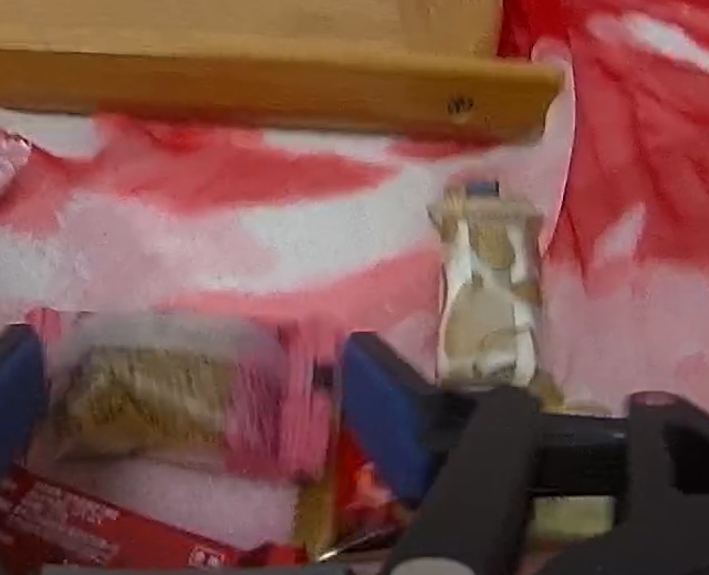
pixel <483, 514> camera range (centimeters)	7.5
foreground pick, pixel <441, 125> vs the pink cracker pack at <184, 404>	pink cracker pack at <184, 404>
pixel <666, 200> camera range (centimeters)	24.7
